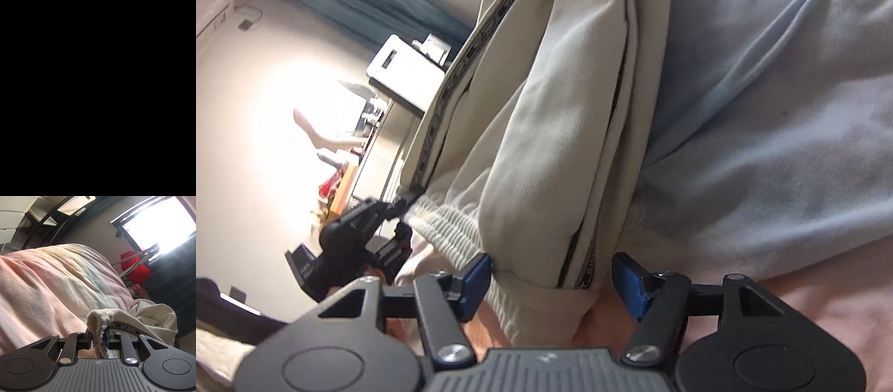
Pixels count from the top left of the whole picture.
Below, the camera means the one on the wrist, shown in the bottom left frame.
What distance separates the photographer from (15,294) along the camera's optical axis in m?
0.121

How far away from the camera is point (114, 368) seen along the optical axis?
5.2cm

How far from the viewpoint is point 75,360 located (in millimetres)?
60

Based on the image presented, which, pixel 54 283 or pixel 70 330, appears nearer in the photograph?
pixel 70 330

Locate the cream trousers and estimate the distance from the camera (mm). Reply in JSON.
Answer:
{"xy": [150, 316], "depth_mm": 419}

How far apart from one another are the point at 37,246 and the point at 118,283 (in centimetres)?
133.7

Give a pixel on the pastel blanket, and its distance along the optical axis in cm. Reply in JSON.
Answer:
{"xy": [37, 286], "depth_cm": 15.8}

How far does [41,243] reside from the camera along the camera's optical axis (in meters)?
1.241

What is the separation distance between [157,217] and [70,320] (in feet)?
6.402

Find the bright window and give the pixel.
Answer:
(158, 223)

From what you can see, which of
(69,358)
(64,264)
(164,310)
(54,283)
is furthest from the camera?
(164,310)

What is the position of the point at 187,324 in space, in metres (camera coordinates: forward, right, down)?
(1.561, 1.698, 0.543)

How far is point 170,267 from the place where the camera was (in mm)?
1322

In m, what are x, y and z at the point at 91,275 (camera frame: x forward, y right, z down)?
(0.336, -0.020, -0.054)

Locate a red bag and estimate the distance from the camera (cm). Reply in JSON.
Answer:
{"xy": [139, 274], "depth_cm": 122.6}

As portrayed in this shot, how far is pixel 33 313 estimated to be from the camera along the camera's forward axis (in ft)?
0.433

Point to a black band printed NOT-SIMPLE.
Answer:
[128,326]

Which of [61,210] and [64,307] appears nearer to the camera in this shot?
[64,307]

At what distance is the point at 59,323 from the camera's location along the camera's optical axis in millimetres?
161

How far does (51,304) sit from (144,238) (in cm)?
175.8

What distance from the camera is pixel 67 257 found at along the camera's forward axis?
0.300 m

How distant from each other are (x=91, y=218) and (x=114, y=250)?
0.633 m
